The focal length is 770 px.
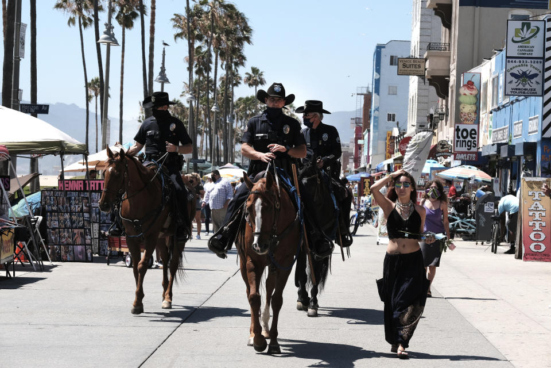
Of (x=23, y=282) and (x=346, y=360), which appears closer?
(x=346, y=360)

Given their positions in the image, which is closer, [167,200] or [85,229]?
[167,200]

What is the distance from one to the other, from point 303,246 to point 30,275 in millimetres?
7117

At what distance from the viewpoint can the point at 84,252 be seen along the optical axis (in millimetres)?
16281

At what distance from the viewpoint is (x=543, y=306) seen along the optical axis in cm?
1127

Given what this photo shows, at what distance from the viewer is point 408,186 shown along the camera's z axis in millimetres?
7758

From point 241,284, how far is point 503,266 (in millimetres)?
7267

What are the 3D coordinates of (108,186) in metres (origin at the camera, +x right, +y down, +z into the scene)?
(-2.12, 0.03, 9.77)

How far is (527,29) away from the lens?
78.7ft

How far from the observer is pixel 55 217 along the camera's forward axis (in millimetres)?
16281

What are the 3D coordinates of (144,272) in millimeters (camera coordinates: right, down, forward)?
(-1661, 1123, 9758)

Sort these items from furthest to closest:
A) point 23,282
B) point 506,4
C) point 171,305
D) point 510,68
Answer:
point 506,4 > point 510,68 > point 23,282 > point 171,305

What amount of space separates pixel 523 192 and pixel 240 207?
1194 centimetres

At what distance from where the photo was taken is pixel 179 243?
10891mm

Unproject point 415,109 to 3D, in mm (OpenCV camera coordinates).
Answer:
(10705, -5693, 59031)

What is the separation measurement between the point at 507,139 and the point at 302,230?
78.5ft

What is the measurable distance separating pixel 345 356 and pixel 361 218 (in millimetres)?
28626

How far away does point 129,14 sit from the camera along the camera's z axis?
165 ft

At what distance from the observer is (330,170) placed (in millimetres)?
10516

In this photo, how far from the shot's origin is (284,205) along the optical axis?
25.2 ft

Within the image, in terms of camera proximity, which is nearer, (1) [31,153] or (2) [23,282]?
(2) [23,282]

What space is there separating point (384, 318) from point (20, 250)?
9.31m

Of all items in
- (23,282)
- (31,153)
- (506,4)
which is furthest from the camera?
(506,4)
